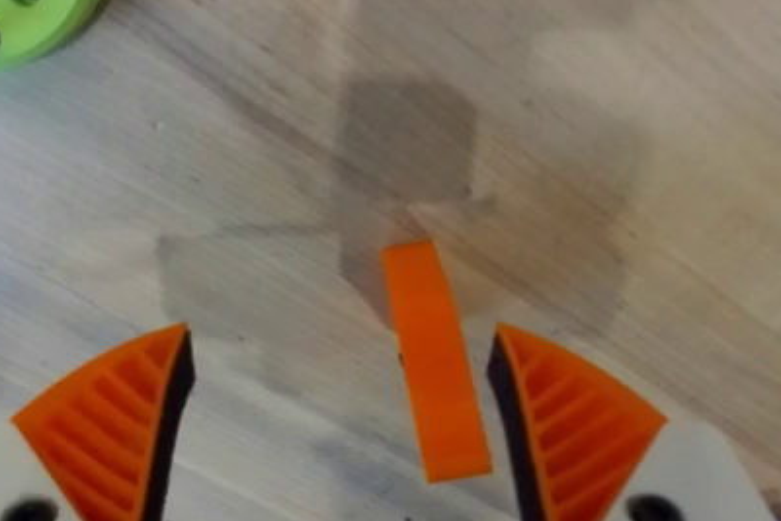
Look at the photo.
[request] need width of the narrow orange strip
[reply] 20mm
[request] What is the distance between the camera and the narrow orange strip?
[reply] 218mm
